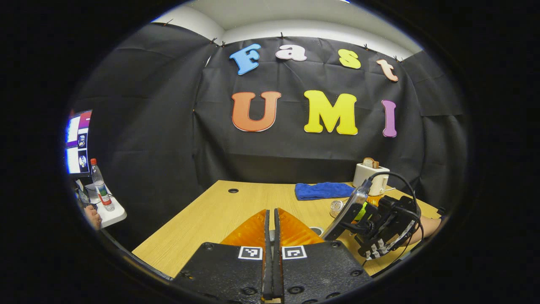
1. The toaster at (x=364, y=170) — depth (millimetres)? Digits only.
584
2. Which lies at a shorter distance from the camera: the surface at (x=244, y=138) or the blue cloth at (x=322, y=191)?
blue cloth at (x=322, y=191)
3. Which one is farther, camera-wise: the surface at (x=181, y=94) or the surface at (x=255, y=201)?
surface at (x=181, y=94)
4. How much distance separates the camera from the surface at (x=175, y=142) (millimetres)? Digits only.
645
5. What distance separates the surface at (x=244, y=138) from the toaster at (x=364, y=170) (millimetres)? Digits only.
706
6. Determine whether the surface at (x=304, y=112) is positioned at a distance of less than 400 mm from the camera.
no
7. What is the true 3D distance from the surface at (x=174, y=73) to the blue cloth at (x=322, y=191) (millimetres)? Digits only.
1151
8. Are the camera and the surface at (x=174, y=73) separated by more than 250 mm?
yes
